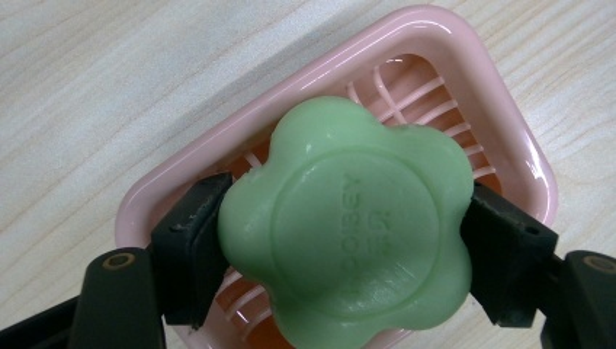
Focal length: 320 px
Q: Quick one: depth of pixel (568, 18) in centimeters? Roughly is fine. Leave out the unit.
A: 12
Q: how far behind the pink slotted soap dish at (510, 138), depth-wise, is pixel (594, 215) in centimeters? Roughly is fine. Leave out the unit.
A: 4
Q: Guess how far pixel (204, 253) is from the lens. Measure in centimeters. Roughly is fine. Leave out the unit.
A: 7
Q: Work out how far the pink slotted soap dish at (510, 138) is from the green flower-shaped soap bar at (349, 221). Measure in centimeters. Roughly is fine. Leave out the unit.
A: 6
Q: Tell me the distance between pixel (204, 253) and pixel (594, 215). Measure in centimeters. Roughly is fine. Leave out the unit.
A: 16
Q: Could you estimate how far the green flower-shaped soap bar at (349, 221) is from the camera in centimeters? Roughly is fine. Leave out the unit.
A: 7
Q: Please estimate how far pixel (270, 198) lies from pixel (313, 210). Measure in centimeters. Roughly is fine. Leave out the unit.
A: 1
